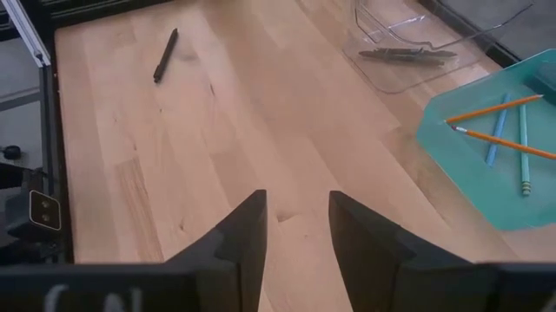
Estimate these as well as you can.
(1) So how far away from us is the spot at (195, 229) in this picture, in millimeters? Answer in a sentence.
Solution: The z-distance from the camera to the spot at (195, 229) is 352 millimeters.
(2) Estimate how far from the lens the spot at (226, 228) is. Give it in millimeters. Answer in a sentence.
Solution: The spot at (226, 228) appears at a camera distance of 72 millimeters.
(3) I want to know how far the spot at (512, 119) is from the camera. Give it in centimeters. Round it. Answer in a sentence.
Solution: Along the camera's viewing axis, the spot at (512, 119) is 43 centimeters out.
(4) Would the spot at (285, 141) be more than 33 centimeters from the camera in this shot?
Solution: yes
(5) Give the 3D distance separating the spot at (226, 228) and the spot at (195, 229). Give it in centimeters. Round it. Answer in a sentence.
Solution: In the real scene, the spot at (226, 228) and the spot at (195, 229) are separated by 30 centimeters, point to point.
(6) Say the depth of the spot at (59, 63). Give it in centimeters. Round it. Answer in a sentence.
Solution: Measured from the camera, the spot at (59, 63) is 53 centimeters away.
